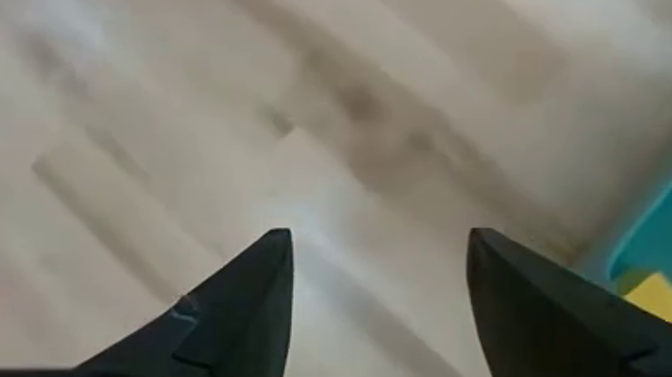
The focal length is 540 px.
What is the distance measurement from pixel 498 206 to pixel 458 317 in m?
0.066

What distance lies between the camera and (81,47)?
0.339 metres

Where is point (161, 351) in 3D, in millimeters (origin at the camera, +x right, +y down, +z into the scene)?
(-19, 18, 61)

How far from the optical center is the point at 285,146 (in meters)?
0.322

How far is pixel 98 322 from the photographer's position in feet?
1.097

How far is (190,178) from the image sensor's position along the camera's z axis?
1.078ft

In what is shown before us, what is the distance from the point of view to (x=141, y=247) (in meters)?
0.332

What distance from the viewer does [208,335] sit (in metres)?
0.065

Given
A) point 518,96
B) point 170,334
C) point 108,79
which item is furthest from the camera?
point 108,79

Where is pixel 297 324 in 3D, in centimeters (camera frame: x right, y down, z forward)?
(-2.2, 7.8, 31.9)

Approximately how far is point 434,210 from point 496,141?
5.2 cm

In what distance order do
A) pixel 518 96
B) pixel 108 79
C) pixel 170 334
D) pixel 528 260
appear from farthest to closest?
1. pixel 108 79
2. pixel 518 96
3. pixel 528 260
4. pixel 170 334

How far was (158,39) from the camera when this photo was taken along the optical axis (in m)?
0.333

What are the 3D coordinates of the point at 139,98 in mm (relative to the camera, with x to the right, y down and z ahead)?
(-120, -56, 334)

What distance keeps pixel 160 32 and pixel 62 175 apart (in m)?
0.107

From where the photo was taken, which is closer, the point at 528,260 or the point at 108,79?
the point at 528,260

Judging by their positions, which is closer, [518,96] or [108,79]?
[518,96]

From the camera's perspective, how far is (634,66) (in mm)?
297

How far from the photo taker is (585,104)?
0.985 feet

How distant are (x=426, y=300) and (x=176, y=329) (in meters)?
0.258

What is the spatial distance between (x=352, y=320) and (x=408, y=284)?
38 mm

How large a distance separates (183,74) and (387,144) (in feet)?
0.431
